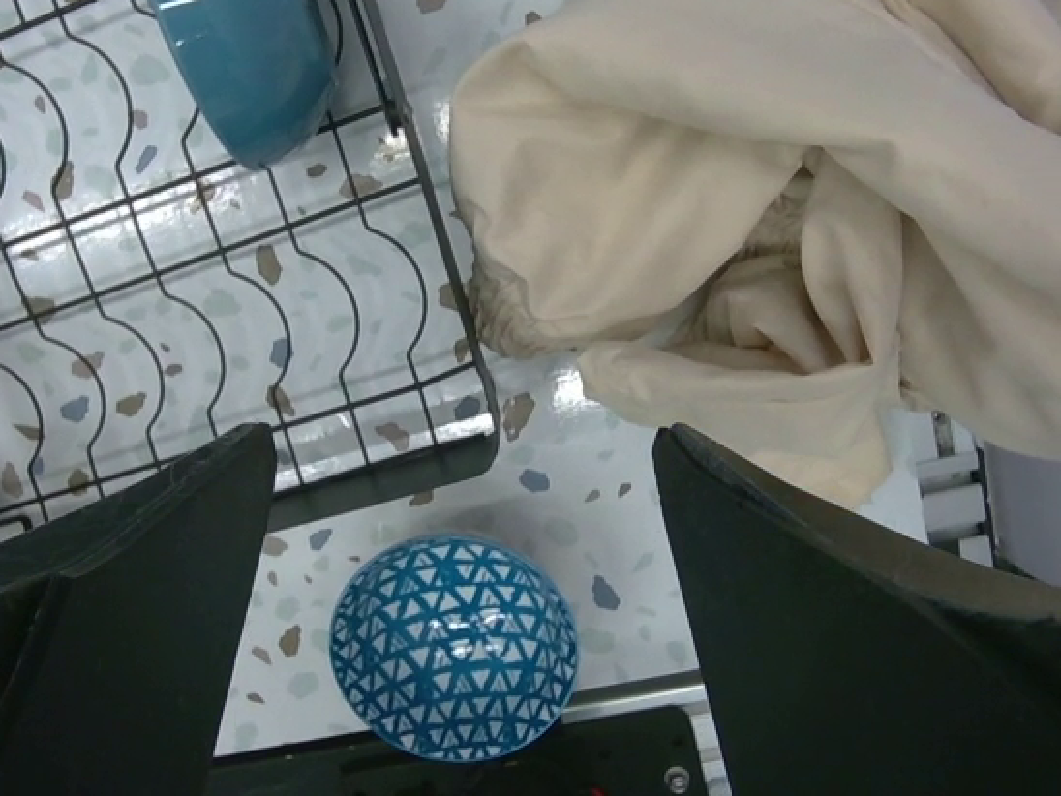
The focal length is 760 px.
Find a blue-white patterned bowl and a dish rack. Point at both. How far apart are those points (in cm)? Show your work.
Blue-white patterned bowl: pixel (455, 636), depth ≈ 40.4 cm
Dish rack: pixel (72, 293), depth ≈ 39.7 cm
Difference in the image plane ≈ 27.1 cm
Depth difference = 40.4 - 39.7 = 0.7 cm
Total distance = √(difference in the image plane² + depth difference²) = √(27.1² + 0.7²) = 27.1 cm
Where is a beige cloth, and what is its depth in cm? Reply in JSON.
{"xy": [773, 22], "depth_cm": 24.8}
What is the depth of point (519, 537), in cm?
40.4
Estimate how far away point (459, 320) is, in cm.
38.3
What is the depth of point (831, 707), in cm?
7.6
